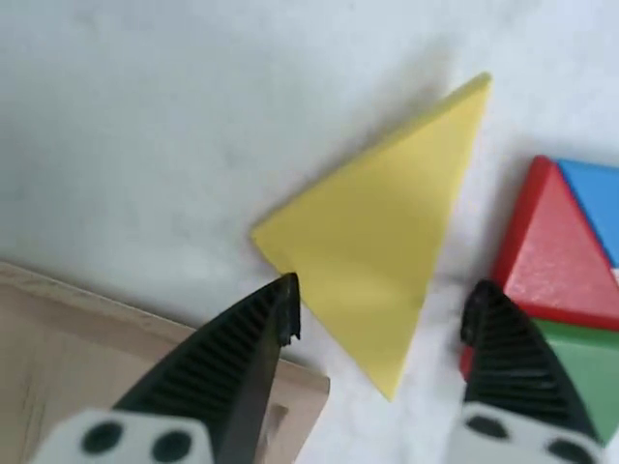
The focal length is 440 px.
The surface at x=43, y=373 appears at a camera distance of 155mm.
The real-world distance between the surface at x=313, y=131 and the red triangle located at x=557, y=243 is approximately 75mm.
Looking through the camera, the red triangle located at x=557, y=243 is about 123mm away.
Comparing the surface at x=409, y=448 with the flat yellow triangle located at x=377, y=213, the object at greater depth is the surface at x=409, y=448.
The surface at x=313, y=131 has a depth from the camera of 127mm.
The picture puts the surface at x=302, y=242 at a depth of 131mm.
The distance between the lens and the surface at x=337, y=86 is 122mm.
